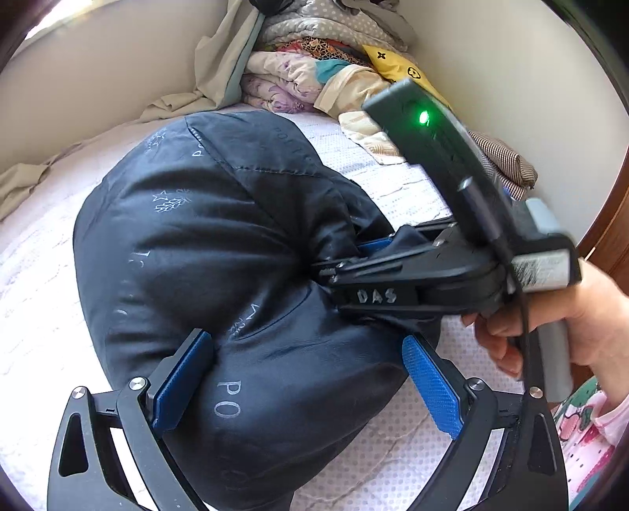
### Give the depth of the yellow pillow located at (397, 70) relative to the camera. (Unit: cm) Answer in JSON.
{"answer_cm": 46.2}

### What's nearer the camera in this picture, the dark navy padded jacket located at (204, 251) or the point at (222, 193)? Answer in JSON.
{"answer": "dark navy padded jacket located at (204, 251)"}

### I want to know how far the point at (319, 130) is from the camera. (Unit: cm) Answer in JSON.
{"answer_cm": 48.9}

